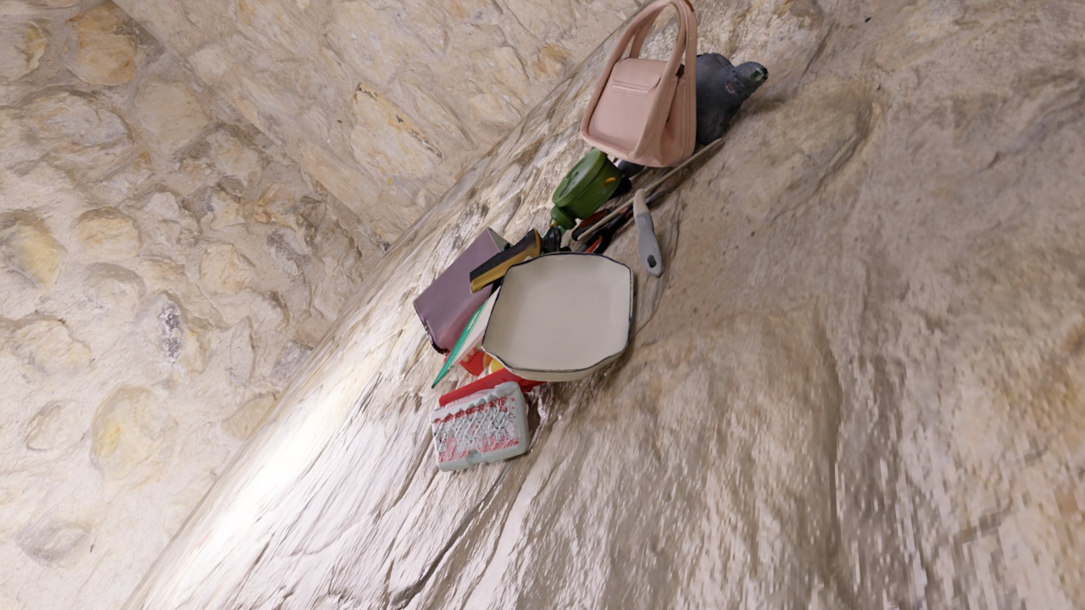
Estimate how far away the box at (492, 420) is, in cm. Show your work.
Endpoints: (431, 420), (529, 420)
Actual size: about 11.7 cm
Apparent size = 529 - 431 = 98 px
Focal length: about 780 px
Depth = focal length * actual size / apparent size = 780 * 11.7 / 98 = 93.1 cm
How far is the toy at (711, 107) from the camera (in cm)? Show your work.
Endpoints: (724, 56), (628, 177)
Actual size: about 22.5 cm
Apparent size = sqrt((724 - 628)^2 + (177 - 56)^2) = 154 px
Depth = focal length * actual size / apparent size = 780 * 22.5 / 154 = 114.0 cm
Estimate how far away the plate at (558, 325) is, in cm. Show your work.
Endpoints: (487, 323), (633, 322)
Actual size: about 16.9 cm
Apparent size = sqrt((633 - 487)^2 + (323 - 322)^2) = 146 px
Depth = focal length * actual size / apparent size = 780 * 16.9 / 146 = 90.3 cm
